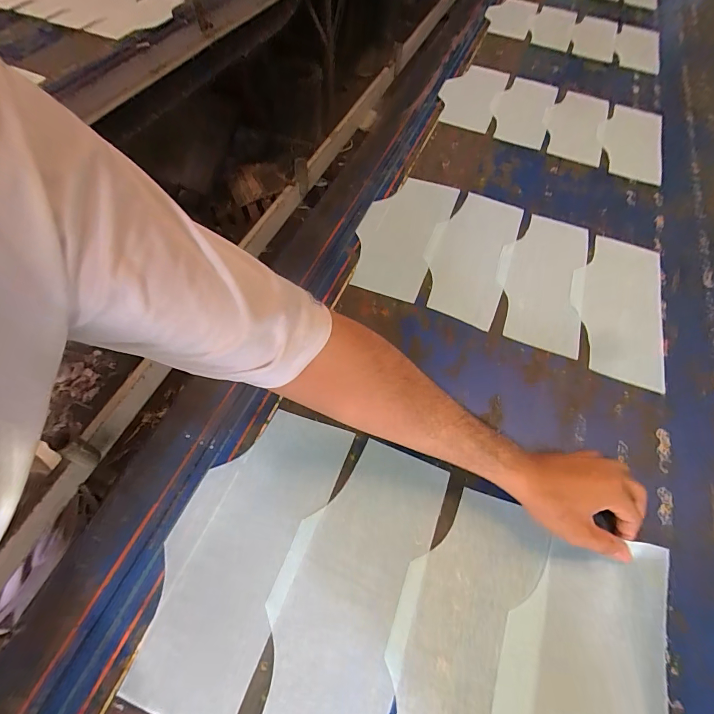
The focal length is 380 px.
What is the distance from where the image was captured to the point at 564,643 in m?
0.362

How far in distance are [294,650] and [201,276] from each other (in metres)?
0.342

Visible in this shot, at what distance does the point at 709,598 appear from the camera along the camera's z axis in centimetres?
38.6

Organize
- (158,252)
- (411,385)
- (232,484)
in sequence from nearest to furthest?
(158,252) < (411,385) < (232,484)

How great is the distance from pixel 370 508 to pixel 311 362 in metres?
0.196

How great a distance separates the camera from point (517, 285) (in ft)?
1.891

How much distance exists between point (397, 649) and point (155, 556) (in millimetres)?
252

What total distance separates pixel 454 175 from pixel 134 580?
787 mm

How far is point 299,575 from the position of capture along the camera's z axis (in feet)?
1.239

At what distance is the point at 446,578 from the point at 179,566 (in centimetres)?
26.8

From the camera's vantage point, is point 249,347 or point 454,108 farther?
point 454,108

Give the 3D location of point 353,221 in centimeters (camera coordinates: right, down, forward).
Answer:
(-0.6, -23.5, 64.8)

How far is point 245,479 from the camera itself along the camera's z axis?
16.58 inches

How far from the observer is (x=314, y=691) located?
0.337 meters

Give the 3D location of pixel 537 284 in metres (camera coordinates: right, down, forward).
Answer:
(0.278, -0.112, 0.577)

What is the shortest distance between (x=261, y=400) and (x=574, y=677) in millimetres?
418

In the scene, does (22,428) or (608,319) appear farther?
(608,319)

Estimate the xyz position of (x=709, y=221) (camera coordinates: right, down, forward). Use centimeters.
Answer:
(64.0, -24.6, 67.7)

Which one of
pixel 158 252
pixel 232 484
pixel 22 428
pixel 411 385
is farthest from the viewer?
pixel 232 484

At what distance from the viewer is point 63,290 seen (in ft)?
0.665

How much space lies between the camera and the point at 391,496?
0.420 metres

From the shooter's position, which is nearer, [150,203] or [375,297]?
[150,203]

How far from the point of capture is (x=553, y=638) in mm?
366
